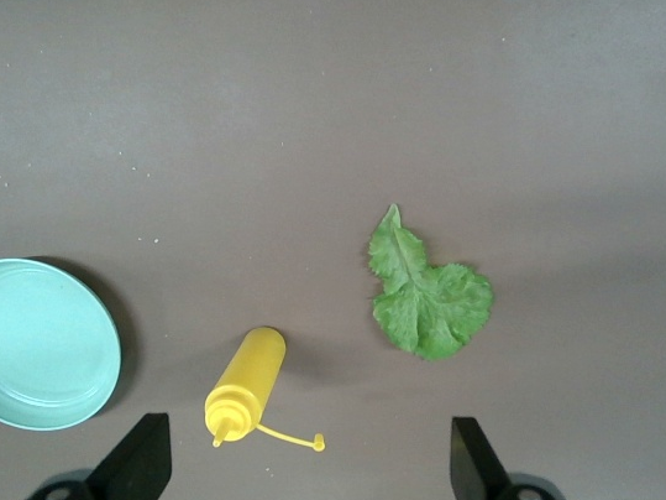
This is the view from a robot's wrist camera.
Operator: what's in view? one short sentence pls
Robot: A turquoise plate, a yellow squeeze bottle and a green leaf are on a grey-brown surface, with two black gripper fingers at the bottom edge.
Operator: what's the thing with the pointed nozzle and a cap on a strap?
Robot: a squeeze bottle
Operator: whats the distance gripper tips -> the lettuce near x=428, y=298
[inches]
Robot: 13.7 inches
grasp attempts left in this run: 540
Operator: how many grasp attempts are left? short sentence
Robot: There are 540 grasp attempts left.
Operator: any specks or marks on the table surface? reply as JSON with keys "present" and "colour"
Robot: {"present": true, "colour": "white"}
